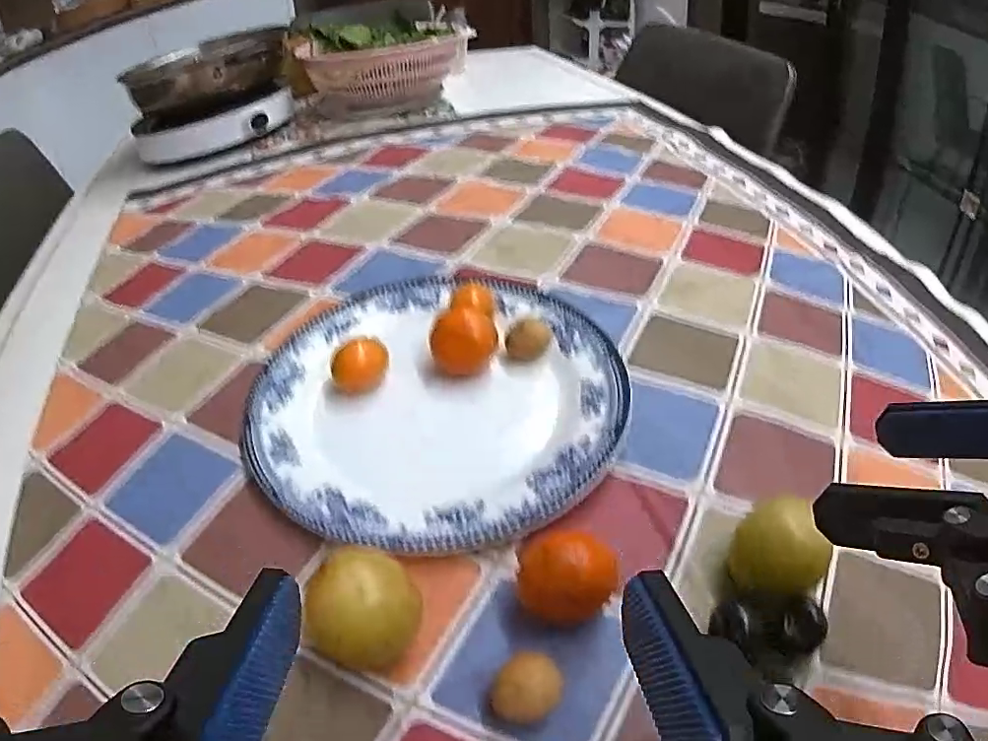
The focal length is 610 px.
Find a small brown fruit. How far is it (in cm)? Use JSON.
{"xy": [525, 685], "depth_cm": 20.9}
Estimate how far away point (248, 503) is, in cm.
30.6
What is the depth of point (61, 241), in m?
0.604
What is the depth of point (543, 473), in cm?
29.5
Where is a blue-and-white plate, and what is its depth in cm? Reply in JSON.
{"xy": [439, 446], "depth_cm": 32.0}
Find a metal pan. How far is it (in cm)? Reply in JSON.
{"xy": [202, 75], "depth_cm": 64.4}
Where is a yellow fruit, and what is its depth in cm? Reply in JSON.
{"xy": [362, 609], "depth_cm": 21.6}
